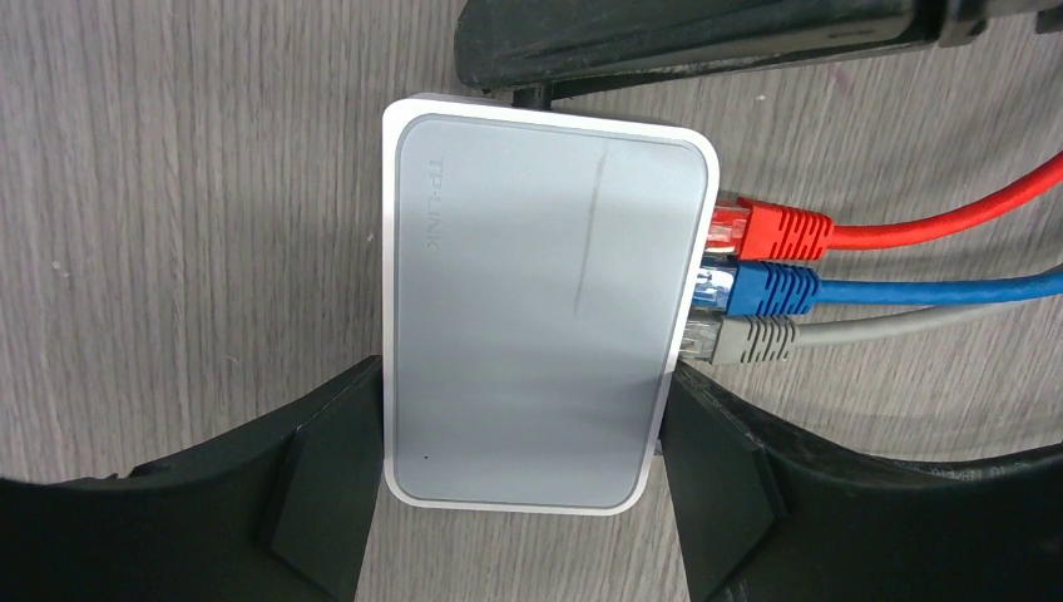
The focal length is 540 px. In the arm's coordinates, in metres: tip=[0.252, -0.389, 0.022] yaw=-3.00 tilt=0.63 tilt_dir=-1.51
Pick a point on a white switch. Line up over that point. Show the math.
White switch: pixel (539, 302)
Where the gripper would land: (519, 368)
Offset right in the picture ≈ 0.004 m
Offset up in the picture ≈ 0.024 m
Picture right, in the arm's axes = (cos(yaw), sin(yaw)) = (cos(-3.00), sin(-3.00)) = (-0.990, -0.141)
Picture up, in the arm's axes = (-sin(yaw), cos(yaw)) = (0.141, -0.990)
Move = offset right * picture right + offset up * picture up = 0.004 * (-0.990, -0.141) + 0.024 * (0.141, -0.990) = (-0.001, -0.024) m
New position = tip + move = (0.252, -0.389) + (-0.001, -0.024) = (0.251, -0.413) m
Length of the move = sqrt((-0.001)^2 + (-0.024)^2) = 0.024 m
Lined up to begin with (within 0.02 m)? 0.024 >= 0.02, so no
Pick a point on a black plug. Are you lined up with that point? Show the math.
Black plug: pixel (532, 92)
Where the gripper would land: (519, 368)
Offset right in the picture ≈ 0.003 m
Offset up in the picture ≈ 0.068 m
Picture right, in the arm's axes = (cos(yaw), sin(yaw)) = (cos(-3.00), sin(-3.00)) = (-0.990, -0.141)
Picture up, in the arm's axes = (-sin(yaw), cos(yaw)) = (0.141, -0.990)
Move = offset right * picture right + offset up * picture up = 0.003 * (-0.990, -0.141) + 0.068 * (0.141, -0.990) = (0.007, -0.068) m
New position = tip + move = (0.252, -0.389) + (0.007, -0.068) = (0.259, -0.457) m
Length of the move = sqrt(0.007^2 + (-0.068)^2) = 0.068 m
Lined up (within 0.02 m)? 0.068 >= 0.02, so no
